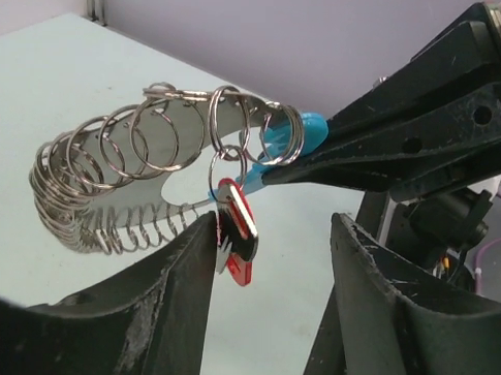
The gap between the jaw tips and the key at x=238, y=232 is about 17 millimetres.
